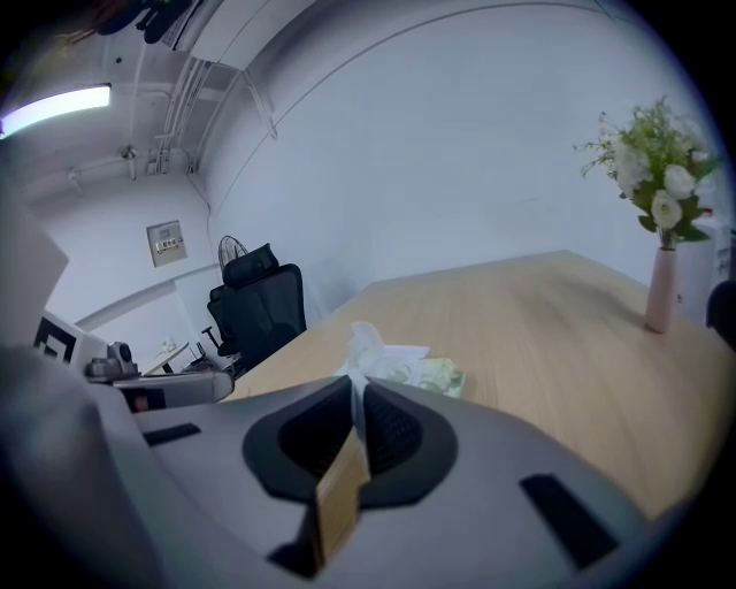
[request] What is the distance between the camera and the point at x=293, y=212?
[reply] 1.148 m from the camera.
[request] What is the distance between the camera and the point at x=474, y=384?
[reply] 0.194 m from the camera.
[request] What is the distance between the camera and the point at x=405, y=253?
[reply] 0.882 m from the camera.
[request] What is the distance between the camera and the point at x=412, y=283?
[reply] 0.741 m from the camera.
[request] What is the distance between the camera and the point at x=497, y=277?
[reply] 0.491 m from the camera.
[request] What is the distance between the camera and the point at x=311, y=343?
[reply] 0.483 m from the camera.
